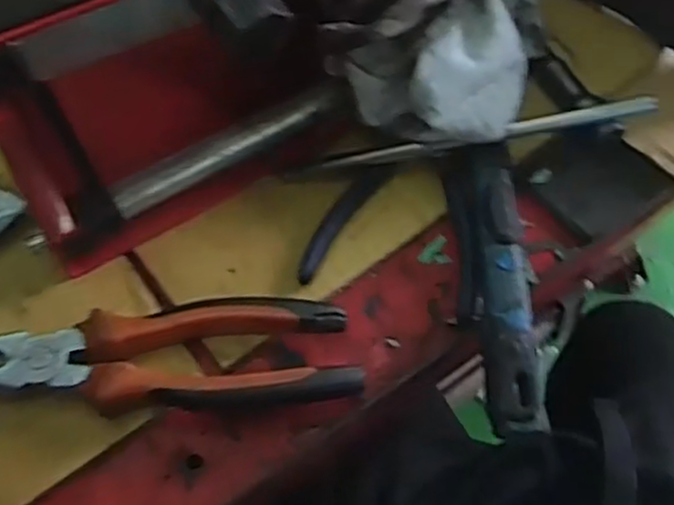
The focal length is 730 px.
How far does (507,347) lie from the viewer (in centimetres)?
34.3

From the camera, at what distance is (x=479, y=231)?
1.234 ft

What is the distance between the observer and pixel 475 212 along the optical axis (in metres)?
0.380

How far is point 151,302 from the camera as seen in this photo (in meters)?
0.379

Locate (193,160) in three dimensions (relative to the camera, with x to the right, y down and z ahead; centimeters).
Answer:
(-7.6, -4.9, 38.8)

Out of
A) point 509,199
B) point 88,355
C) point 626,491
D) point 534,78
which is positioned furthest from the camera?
point 626,491

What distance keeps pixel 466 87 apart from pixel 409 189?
66 mm

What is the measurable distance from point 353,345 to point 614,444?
0.355 meters

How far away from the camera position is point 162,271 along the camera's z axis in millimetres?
386

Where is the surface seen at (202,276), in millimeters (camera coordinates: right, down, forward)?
(-71, 13, 385)

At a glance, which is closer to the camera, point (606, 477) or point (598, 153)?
point (598, 153)

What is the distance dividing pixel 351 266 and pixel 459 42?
127 millimetres

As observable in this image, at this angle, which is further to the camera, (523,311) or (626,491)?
(626,491)

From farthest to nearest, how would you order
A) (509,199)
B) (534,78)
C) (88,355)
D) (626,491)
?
(626,491) → (534,78) → (509,199) → (88,355)

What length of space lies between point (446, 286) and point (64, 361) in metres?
0.195

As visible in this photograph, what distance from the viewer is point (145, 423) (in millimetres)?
353

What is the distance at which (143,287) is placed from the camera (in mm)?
383

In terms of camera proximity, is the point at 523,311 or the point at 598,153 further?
the point at 598,153

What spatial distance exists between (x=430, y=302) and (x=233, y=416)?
0.382ft

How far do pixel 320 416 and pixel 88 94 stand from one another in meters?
0.214

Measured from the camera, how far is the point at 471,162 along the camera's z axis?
0.384 m

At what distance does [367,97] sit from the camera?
38.9 centimetres

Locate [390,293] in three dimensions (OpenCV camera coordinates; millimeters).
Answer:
(28, 22, 385)
